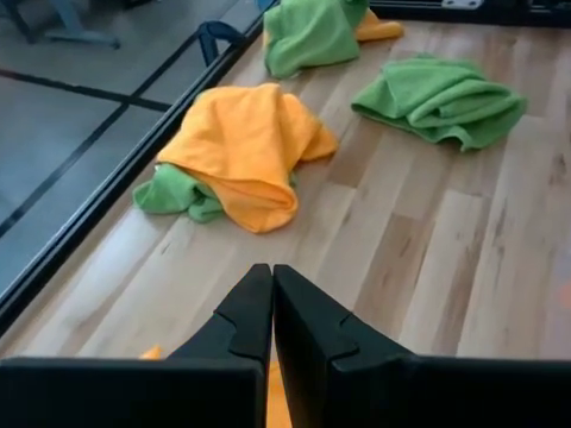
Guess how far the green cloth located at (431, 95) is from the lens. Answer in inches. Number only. 17
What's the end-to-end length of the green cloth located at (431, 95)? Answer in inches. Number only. 6
